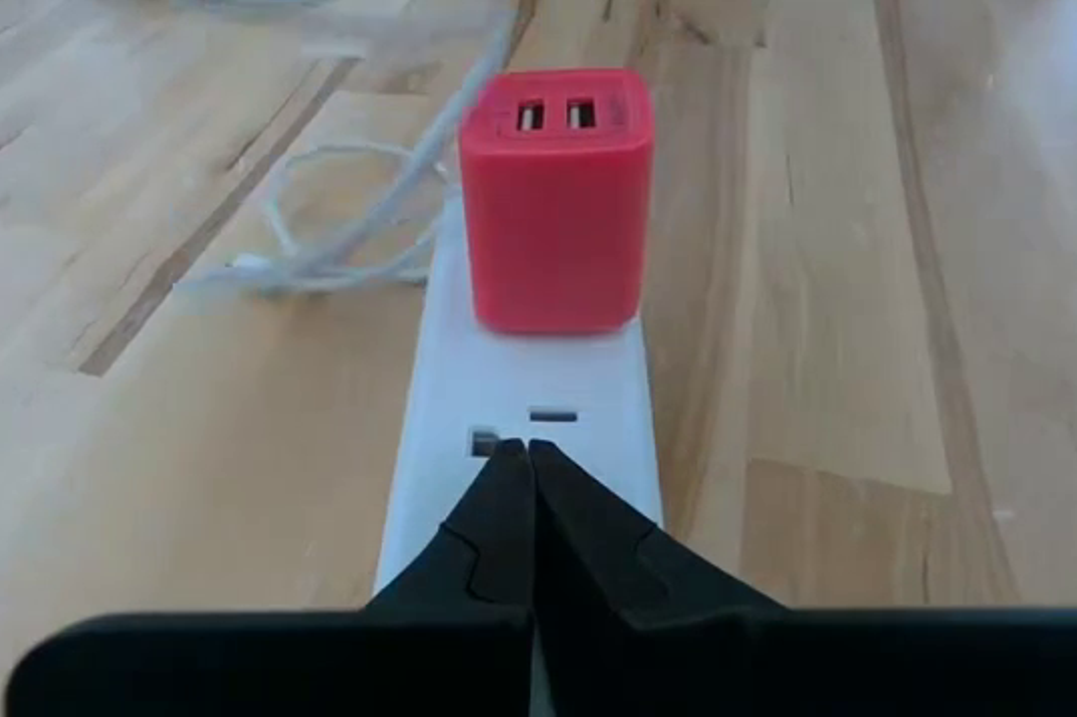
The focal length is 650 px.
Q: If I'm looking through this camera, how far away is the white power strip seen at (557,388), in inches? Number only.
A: 4.7
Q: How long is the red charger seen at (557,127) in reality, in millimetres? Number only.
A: 47
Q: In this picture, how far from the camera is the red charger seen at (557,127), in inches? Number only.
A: 4.2
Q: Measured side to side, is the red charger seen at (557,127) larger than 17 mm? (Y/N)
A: Y
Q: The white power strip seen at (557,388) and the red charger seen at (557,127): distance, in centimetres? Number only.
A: 4.5
